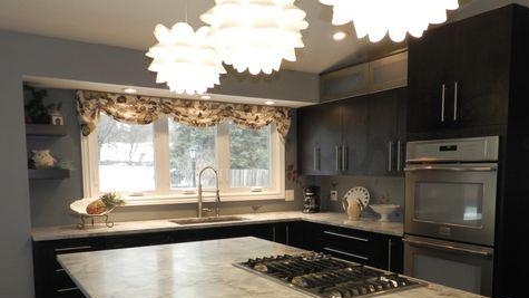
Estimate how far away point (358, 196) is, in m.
4.762
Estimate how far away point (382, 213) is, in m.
4.215
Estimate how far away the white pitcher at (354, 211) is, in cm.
444.5
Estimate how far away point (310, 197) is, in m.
5.008
